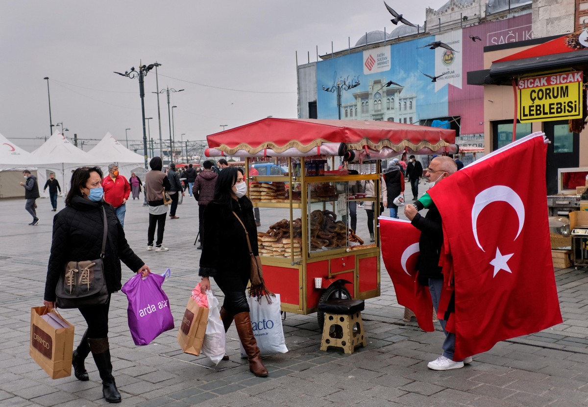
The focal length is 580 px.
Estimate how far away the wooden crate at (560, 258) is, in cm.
924.2
